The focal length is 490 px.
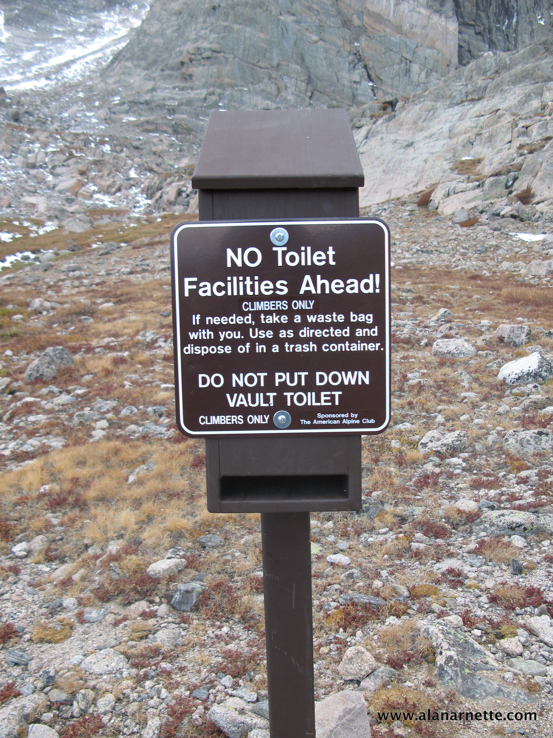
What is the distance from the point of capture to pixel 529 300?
1359 centimetres

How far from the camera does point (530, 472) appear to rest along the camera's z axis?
17.8 feet

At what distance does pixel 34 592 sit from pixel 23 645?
611mm

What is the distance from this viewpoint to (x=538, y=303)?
13.3 m

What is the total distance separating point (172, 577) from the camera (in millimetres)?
4316

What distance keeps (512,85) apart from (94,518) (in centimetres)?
4802

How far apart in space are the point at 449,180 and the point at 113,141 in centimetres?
6166

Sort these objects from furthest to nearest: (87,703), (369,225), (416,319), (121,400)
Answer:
1. (416,319)
2. (121,400)
3. (87,703)
4. (369,225)

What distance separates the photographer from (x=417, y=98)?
150 ft

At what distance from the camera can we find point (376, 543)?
4.61 m

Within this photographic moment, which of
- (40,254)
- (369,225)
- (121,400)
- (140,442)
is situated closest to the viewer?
(369,225)

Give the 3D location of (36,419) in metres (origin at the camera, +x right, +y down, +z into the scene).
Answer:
(-4.02, 0.84, 8.23)

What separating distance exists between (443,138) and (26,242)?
36.0m

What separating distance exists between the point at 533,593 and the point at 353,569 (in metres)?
1.39

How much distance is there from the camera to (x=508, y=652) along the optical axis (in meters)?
3.32

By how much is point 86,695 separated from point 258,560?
69.0 inches

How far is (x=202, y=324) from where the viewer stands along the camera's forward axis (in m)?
1.82

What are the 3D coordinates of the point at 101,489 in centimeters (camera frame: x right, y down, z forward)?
(-207, 143, 579)

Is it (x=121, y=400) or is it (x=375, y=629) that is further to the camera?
(x=121, y=400)

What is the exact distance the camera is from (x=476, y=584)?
3.95 metres

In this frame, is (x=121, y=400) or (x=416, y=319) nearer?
(x=121, y=400)

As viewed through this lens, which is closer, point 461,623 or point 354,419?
point 354,419

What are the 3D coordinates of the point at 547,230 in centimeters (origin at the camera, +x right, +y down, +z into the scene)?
(1210, -620, 2195)
